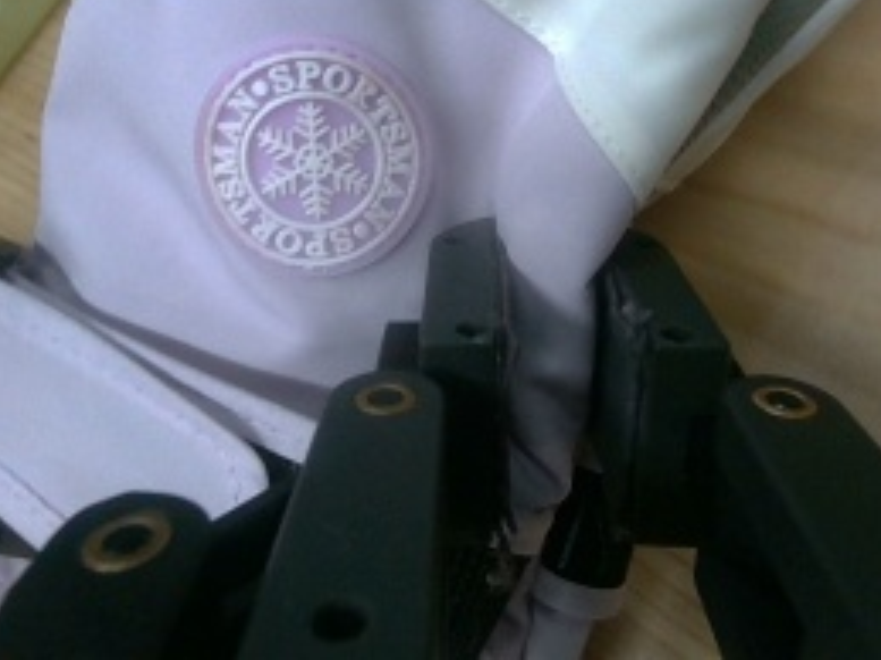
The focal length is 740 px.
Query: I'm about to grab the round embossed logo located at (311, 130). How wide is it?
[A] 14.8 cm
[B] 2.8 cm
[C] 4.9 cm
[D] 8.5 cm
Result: B
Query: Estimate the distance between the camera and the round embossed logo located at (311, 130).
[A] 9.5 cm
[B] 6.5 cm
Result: A
